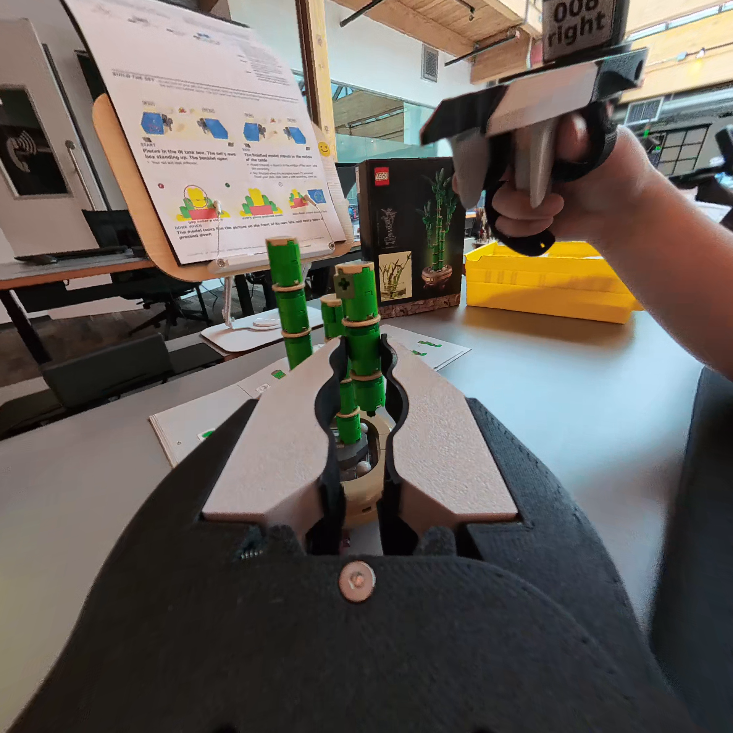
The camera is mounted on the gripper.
### Depth-wise, which is further back, the shorter stalk at (348, 420) or the green bamboo stalk at (363, 329)? Tell me briefly.
The shorter stalk is deeper.

### How much distance separates the camera from the stand at (108, 145)? Tell me briefly.
Looks like 370mm.

### If I'm looking through this camera, how far away is the tan pot at (367, 496)? Tell me briefly.
About 177mm from the camera.

### How far is pixel (596, 181) from where the picture was taken? Tell me briefly.
It's roughly 203mm from the lens.

